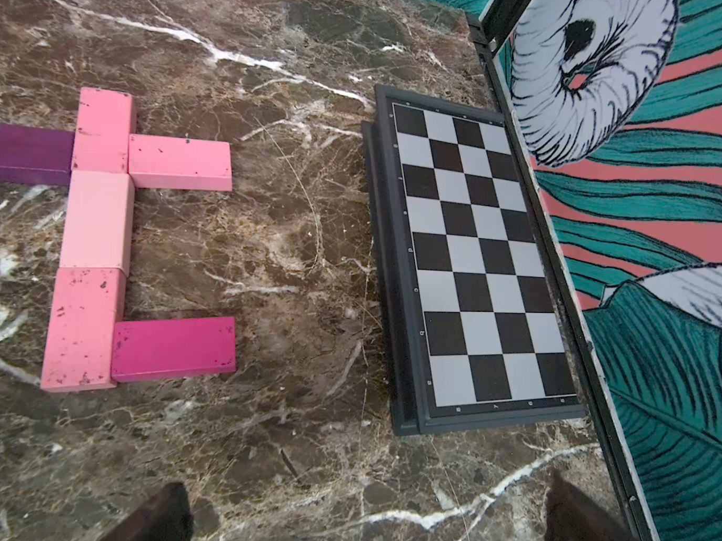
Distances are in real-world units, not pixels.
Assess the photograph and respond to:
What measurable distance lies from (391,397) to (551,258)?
246 millimetres

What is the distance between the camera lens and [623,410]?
0.347m

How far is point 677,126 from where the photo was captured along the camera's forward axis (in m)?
0.310

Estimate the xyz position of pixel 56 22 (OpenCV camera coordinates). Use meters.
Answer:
(-0.218, -0.164, 0.268)

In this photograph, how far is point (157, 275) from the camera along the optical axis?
221 mm

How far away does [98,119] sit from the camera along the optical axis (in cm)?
23.3

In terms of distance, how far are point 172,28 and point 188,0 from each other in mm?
37

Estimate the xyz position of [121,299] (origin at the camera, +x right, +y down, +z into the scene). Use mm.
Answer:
(-135, 16, 201)

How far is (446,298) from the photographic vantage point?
0.777 ft

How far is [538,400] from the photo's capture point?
0.756ft

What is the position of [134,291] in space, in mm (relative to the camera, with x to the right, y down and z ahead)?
(-135, 12, 213)

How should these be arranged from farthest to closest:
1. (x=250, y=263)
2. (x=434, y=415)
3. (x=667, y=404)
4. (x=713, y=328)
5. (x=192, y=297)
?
(x=667, y=404) → (x=713, y=328) → (x=250, y=263) → (x=192, y=297) → (x=434, y=415)

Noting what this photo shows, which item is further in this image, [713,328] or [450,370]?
[713,328]

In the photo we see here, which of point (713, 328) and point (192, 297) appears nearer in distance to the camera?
point (192, 297)

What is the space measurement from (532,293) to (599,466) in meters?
0.142

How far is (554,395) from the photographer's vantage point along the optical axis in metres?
0.236

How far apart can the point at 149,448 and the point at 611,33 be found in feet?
1.686

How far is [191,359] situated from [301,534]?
11.0 cm

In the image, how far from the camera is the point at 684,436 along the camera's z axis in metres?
0.297

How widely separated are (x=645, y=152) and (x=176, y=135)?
40.5 centimetres

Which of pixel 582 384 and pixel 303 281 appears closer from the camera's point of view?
pixel 303 281

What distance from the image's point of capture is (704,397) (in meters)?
0.285

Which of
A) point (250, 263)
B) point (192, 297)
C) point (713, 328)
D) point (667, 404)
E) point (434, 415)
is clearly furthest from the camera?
point (667, 404)
